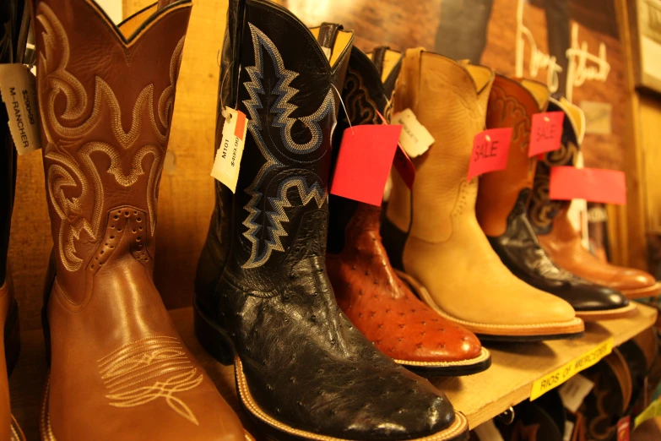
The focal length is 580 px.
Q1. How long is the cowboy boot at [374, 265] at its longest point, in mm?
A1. 340 mm

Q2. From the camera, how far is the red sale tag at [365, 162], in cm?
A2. 54.9 cm

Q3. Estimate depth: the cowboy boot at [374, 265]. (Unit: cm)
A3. 62.9 cm

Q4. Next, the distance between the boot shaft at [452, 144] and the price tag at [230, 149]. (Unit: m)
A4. 0.320 m

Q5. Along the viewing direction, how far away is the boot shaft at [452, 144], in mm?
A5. 708 mm

